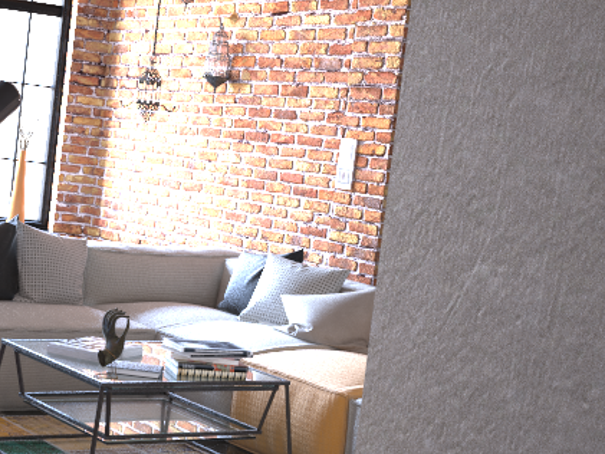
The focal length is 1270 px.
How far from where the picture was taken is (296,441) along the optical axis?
4799 mm

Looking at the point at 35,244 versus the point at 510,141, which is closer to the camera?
the point at 510,141

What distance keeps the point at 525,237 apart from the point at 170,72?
7296mm

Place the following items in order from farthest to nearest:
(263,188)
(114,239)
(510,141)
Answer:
(114,239) > (263,188) > (510,141)

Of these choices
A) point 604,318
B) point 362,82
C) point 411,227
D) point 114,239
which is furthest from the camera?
point 114,239

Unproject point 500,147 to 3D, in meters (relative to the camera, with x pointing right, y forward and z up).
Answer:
(0.12, 0.77, 0.05)

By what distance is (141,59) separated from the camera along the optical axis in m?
8.19

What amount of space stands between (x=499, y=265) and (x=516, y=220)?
1.1 inches

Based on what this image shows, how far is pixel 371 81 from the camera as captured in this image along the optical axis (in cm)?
639

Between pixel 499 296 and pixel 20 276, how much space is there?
5.23m

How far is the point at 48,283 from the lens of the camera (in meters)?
5.81

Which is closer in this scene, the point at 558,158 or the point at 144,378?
the point at 558,158

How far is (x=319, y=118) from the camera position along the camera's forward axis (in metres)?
6.70

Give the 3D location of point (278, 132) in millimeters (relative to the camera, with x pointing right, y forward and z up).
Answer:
(-135, 6988, 516)

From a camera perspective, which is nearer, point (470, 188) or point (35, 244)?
point (470, 188)

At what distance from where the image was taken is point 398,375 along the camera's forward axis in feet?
2.70

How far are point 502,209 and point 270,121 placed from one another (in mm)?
6310

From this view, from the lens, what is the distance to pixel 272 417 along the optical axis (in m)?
4.92

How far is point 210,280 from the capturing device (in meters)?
6.66

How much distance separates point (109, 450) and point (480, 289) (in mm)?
4205

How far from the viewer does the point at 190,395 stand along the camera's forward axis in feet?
17.7

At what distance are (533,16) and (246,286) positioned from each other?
5.50 meters

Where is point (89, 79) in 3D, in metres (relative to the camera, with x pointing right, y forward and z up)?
(-1.43, 8.53, 0.99)
